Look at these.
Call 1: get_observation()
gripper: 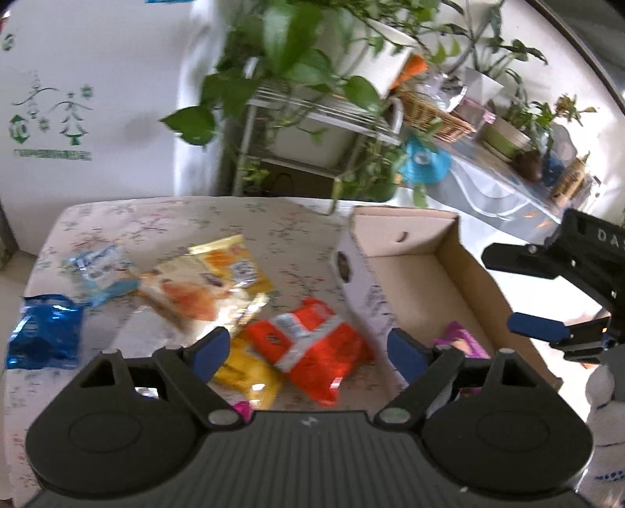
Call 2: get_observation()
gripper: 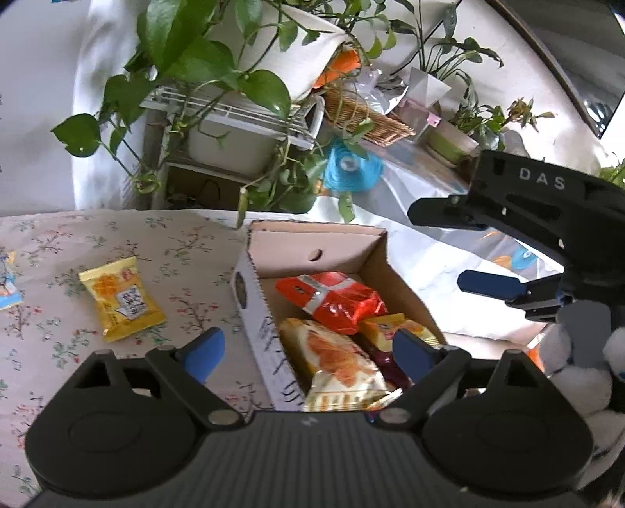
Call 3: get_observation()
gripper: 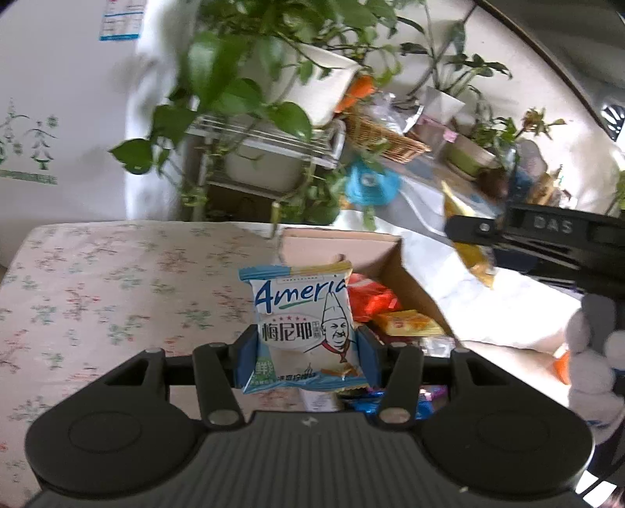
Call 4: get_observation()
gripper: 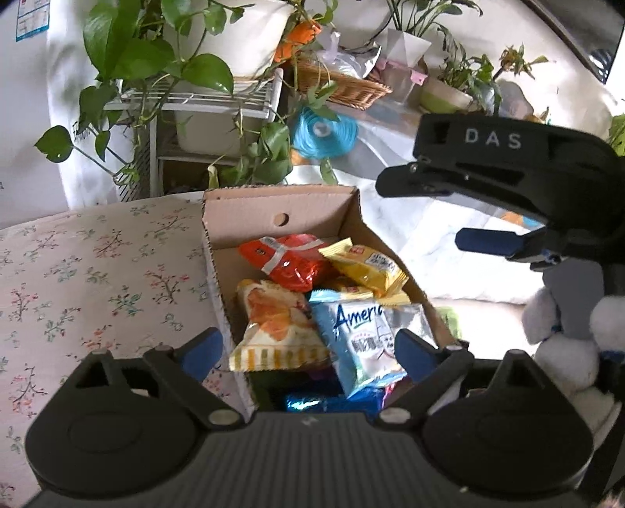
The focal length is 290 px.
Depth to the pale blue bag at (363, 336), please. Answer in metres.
0.194 metres.
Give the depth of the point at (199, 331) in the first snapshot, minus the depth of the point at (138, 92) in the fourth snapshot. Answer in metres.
-0.075 metres.
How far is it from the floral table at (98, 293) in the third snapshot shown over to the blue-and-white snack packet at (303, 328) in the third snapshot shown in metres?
0.293 metres.
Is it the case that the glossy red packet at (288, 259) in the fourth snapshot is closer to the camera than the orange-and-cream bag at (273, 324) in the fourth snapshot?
No.
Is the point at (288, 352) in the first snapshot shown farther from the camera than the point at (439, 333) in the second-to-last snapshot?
No.
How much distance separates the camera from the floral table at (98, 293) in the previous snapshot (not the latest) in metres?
0.283 metres.
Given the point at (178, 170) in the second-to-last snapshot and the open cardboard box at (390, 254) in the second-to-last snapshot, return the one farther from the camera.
The point at (178, 170) in the second-to-last snapshot.
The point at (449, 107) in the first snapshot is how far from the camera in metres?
0.539 metres.
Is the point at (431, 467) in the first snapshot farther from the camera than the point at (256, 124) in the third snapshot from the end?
No.
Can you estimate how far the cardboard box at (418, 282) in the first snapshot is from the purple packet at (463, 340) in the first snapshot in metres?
0.117 metres.
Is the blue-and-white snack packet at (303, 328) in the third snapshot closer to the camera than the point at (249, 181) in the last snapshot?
Yes.
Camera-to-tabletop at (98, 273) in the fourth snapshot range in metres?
0.275 metres.
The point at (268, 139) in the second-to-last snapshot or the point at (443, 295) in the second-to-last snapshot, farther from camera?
The point at (443, 295) in the second-to-last snapshot.
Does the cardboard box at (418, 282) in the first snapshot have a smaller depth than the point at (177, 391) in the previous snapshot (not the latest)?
No.
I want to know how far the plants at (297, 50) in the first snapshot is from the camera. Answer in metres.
0.226 metres.
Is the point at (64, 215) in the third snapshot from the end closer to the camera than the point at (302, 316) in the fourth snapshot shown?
No.
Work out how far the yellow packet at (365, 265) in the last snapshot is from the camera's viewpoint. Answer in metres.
0.265 metres.
